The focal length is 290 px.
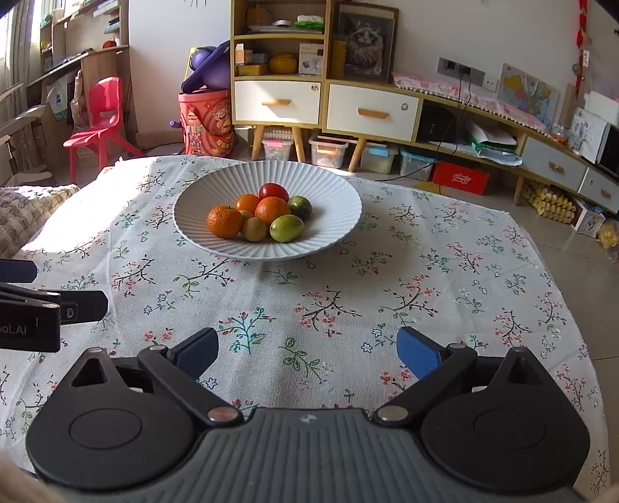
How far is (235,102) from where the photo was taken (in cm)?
103.1

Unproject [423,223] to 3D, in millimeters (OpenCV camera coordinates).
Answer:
(158, -54, 369)

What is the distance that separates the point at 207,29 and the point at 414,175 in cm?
125.1

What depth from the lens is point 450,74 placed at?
3.297ft

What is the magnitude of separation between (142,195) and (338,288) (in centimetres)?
32.3

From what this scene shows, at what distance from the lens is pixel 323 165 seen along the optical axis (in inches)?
48.20

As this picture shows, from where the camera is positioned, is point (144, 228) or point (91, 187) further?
point (91, 187)

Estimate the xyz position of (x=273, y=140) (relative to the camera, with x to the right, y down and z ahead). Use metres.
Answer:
(-0.149, -0.537, 1.178)

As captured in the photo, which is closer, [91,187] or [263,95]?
[91,187]

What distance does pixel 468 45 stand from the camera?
0.892 metres

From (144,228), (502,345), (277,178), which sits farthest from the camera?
(277,178)

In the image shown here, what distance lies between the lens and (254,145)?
1.189 m

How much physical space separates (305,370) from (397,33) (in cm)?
139.3

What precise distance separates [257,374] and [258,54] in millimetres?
1253

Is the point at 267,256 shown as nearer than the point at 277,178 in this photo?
Yes

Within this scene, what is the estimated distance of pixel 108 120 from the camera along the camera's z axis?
3.538 feet

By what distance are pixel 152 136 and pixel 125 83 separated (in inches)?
16.11

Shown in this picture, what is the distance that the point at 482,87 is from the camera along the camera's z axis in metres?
1.011

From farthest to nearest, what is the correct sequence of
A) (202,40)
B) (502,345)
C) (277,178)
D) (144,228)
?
(202,40), (277,178), (144,228), (502,345)

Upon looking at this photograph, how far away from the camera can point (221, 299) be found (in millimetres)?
248

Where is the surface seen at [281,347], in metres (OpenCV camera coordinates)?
(-0.020, 0.064, 0.214)

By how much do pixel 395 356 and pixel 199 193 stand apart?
0.910 ft

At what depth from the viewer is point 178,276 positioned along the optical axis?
26.4 centimetres
